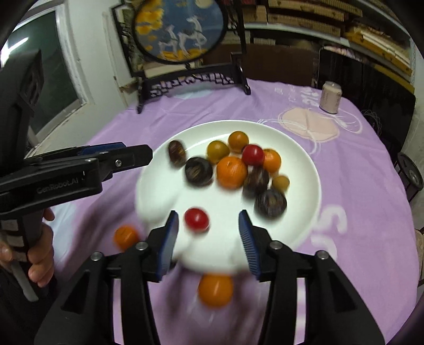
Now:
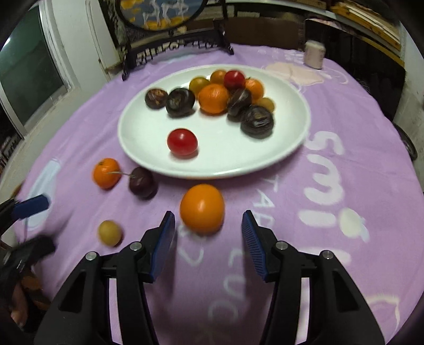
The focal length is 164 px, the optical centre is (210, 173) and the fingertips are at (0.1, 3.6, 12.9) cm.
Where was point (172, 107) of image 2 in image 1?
[191, 177]
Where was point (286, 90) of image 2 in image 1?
[301, 159]
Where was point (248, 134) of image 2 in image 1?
[261, 215]
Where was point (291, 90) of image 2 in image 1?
[306, 160]
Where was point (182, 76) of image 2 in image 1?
[200, 130]
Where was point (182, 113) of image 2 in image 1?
[200, 184]
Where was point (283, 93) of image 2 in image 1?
[299, 163]
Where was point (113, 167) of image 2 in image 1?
[132, 237]
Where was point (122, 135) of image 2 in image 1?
[141, 197]
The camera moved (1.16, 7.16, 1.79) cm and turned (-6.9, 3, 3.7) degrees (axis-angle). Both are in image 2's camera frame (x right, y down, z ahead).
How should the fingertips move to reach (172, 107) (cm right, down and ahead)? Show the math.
Same point in image 1: (191, 177)
Lens distortion: too large to triangulate
Depth ≈ 21.0 cm
Right of the camera ≈ -5.2 cm
Down from the camera ≈ -9.2 cm
From the fingertips = (right, down, depth) - fingertips = (-5.2, -9.2, 21.0) - (0.1, 3.6, 12.9) = (-5.3, -12.8, 8.1) cm
Between the fingers? no
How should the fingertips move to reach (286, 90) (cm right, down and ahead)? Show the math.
Same point in image 1: (301, 159)
Lens distortion: too large to triangulate
Depth ≈ 20.6 cm
Right of the camera ≈ 11.6 cm
Down from the camera ≈ -12.7 cm
From the fingertips = (right, down, depth) - fingertips = (11.6, -12.7, 20.6) - (0.1, 3.6, 12.9) = (11.5, -16.3, 7.7) cm
Between the fingers? no
